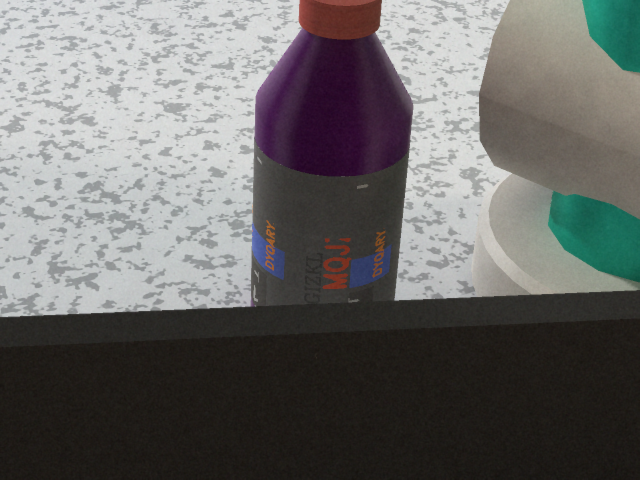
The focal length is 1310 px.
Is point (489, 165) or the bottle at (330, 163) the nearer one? the bottle at (330, 163)
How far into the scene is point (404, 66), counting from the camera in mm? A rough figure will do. ~763 mm
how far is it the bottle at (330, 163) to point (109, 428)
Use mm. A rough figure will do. ~214 mm
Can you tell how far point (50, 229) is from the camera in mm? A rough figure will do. ~606 mm
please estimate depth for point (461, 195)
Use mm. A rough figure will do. ~648 mm
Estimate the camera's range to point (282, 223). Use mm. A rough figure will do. ~501 mm
